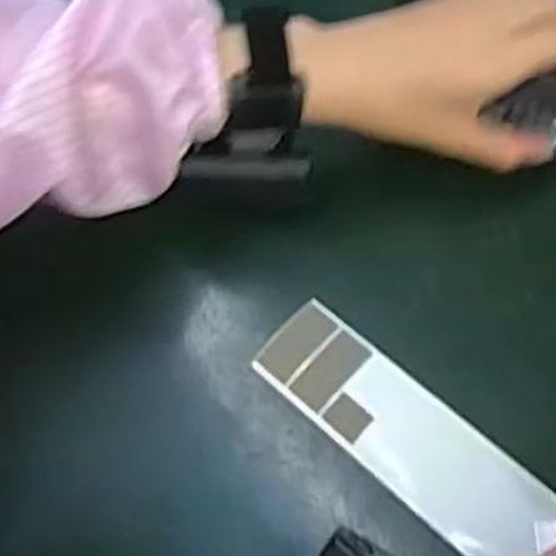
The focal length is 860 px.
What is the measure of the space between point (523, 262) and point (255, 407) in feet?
0.550

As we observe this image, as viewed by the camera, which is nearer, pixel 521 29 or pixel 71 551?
pixel 521 29

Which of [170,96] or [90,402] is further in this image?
[90,402]

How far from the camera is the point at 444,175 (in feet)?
1.521

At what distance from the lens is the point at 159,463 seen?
491 millimetres

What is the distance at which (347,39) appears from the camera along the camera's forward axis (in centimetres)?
40.7

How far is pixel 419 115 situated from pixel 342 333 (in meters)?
0.114

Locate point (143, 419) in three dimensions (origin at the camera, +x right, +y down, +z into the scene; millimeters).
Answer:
(-73, 77, 505)

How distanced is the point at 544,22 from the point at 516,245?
4.58 inches

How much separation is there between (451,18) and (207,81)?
0.124 metres

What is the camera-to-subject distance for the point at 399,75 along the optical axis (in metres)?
0.393

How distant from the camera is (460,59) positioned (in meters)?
0.391

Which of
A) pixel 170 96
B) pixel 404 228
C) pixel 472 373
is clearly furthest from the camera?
pixel 404 228

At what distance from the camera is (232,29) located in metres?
0.413

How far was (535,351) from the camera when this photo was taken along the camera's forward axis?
1.371ft

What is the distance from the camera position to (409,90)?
0.394m

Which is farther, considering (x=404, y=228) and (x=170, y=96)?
(x=404, y=228)

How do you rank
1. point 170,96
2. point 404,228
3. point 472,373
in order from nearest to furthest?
point 170,96, point 472,373, point 404,228

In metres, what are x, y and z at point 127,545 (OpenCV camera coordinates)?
(-0.074, 0.135, 0.471)

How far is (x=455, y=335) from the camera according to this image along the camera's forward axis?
1.435ft

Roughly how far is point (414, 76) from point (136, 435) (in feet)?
0.829

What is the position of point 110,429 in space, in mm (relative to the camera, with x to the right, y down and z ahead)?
(-91, 82, 506)

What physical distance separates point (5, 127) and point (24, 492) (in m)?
0.223
